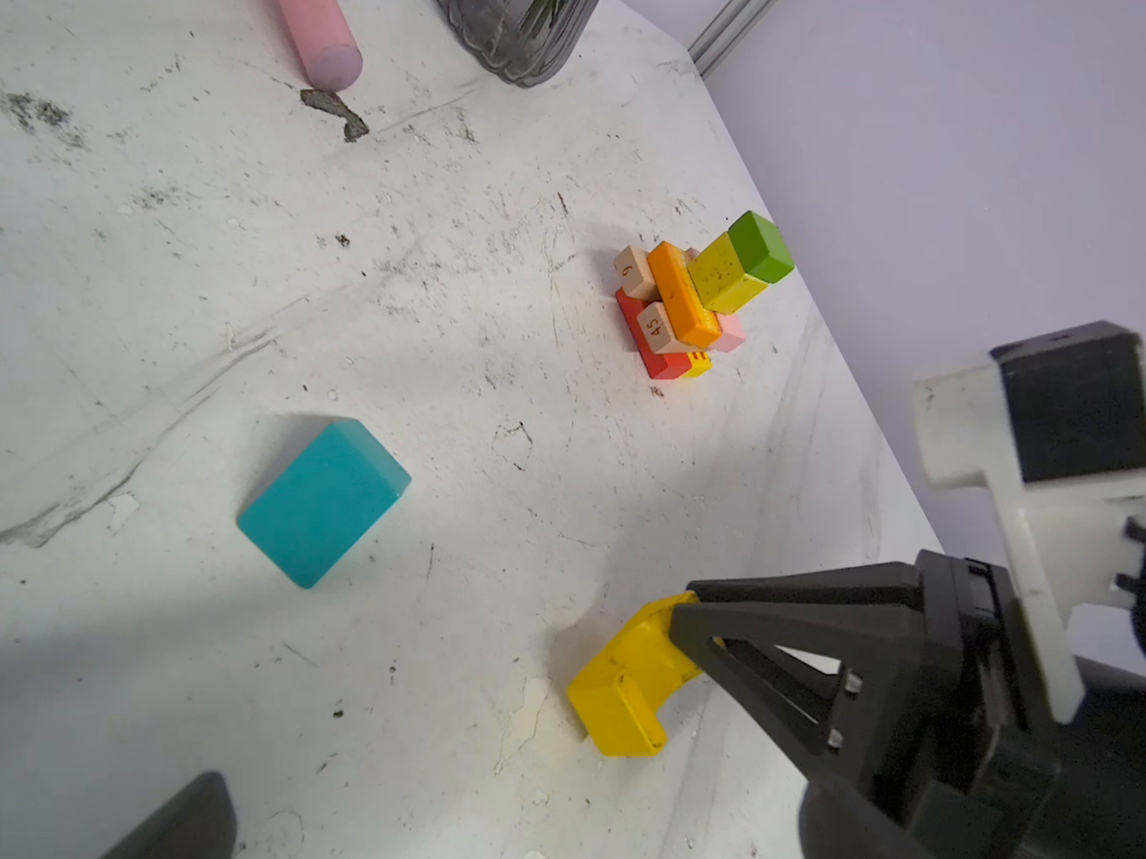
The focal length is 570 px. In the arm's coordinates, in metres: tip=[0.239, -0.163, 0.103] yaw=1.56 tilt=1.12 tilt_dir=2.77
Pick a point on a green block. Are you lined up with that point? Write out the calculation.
Green block: pixel (757, 239)
Spot straight below the gripper: (324, 829)
Error right in the picture ≈ 0.162 m
Error up in the picture ≈ 0.261 m
Picture right, in the arm's axes = (cos(yaw), sin(yaw)) = (cos(1.56), sin(1.56)) = (0.011, 1.000)
Picture up, in the arm's axes = (-sin(yaw), cos(yaw)) = (-1.000, 0.011)
Move = error right × picture right + error up × picture up = 0.162 × (0.011, 1.000) + 0.261 × (-1.000, 0.011) = (-0.259, 0.165) m
New position = tip + move = (0.239, -0.163) + (-0.259, 0.165) = (-0.020, 0.002) m
Length of the move = √((-0.259)² + 0.165²) = 0.307 m
Lined up (within 0.02 m)? 0.307 ≥ 0.02, so no
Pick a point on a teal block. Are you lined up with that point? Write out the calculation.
Teal block: pixel (344, 480)
Spot straight below the gripper: (324, 829)
Error right in the picture ≈ -0.018 m (measured in the arm's xy plane; from this camera angle, the point appears right of the landing spot)
Error up in the picture ≈ 0.085 m
Picture right, in the arm's axes = (cos(yaw), sin(yaw)) = (cos(1.56), sin(1.56)) = (0.011, 1.000)
Picture up, in the arm's axes = (-sin(yaw), cos(yaw)) = (-1.000, 0.011)
Move = error right × picture right + error up × picture up = -0.018 × (0.011, 1.000) + 0.085 × (-1.000, 0.011) = (-0.085, -0.017) m
New position = tip + move = (0.239, -0.163) + (-0.085, -0.017) = (0.154, -0.180) m
Length of the move = √((-0.085)² + (-0.017)²) = 0.087 m
Lined up (within 0.02 m)? 0.087 ≥ 0.02, so no
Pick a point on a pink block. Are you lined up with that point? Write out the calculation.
Pink block: pixel (735, 337)
Spot straight below the gripper: (324, 829)
Error right in the picture ≈ 0.199 m
Error up in the picture ≈ 0.249 m
Picture right, in the arm's axes = (cos(yaw), sin(yaw)) = (cos(1.56), sin(1.56)) = (0.011, 1.000)
Picture up, in the arm's axes = (-sin(yaw), cos(yaw)) = (-1.000, 0.011)
Move = error right × picture right + error up × picture up = 0.199 × (0.011, 1.000) + 0.249 × (-1.000, 0.011) = (-0.247, 0.202) m
New position = tip + move = (0.239, -0.163) + (-0.247, 0.202) = (-0.008, 0.039) m
Length of the move = √((-0.247)² + 0.202²) = 0.319 m
Lined up (within 0.02 m)? 0.319 ≥ 0.02, so no
